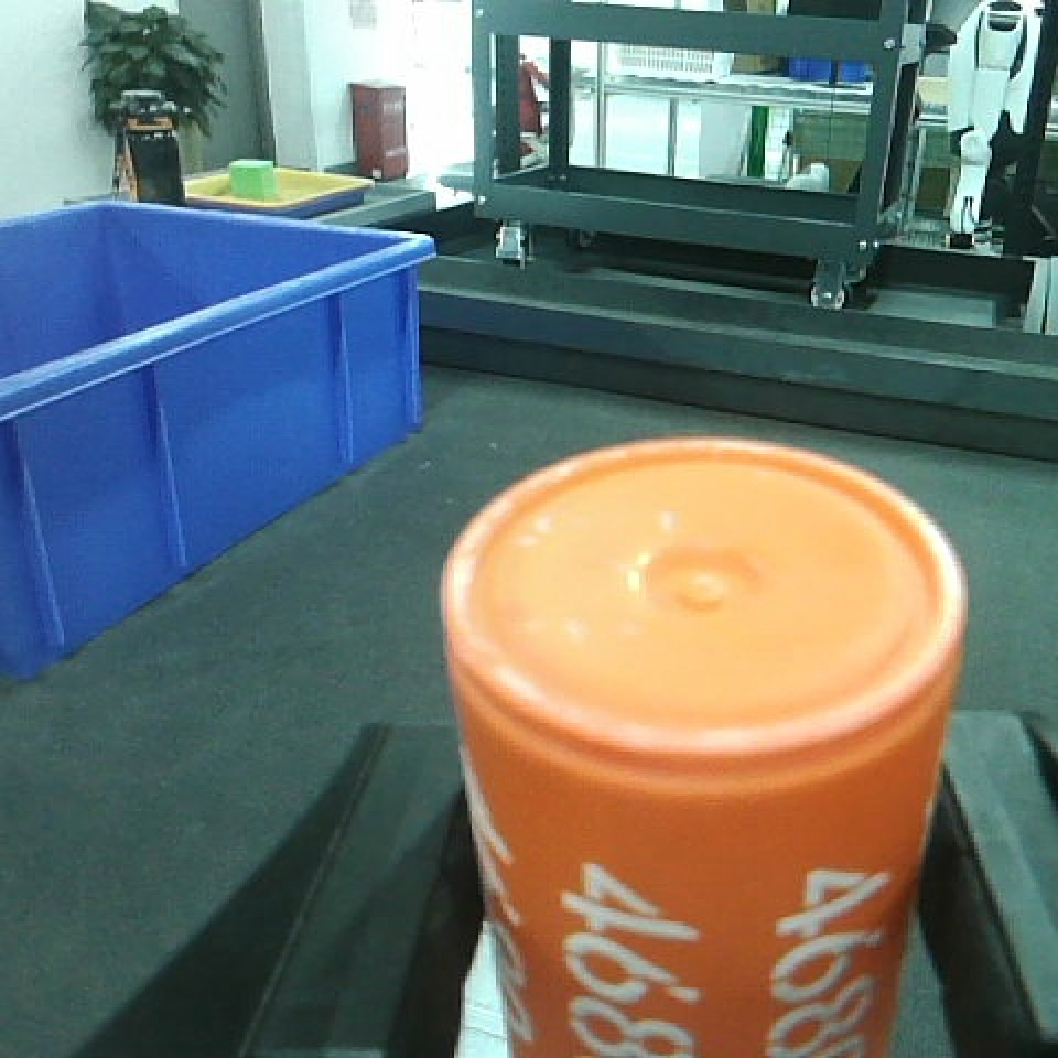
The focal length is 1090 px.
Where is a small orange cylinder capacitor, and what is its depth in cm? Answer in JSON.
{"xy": [704, 730], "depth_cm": 8.1}
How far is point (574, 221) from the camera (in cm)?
184.0
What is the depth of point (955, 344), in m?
1.162
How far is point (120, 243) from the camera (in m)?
1.006
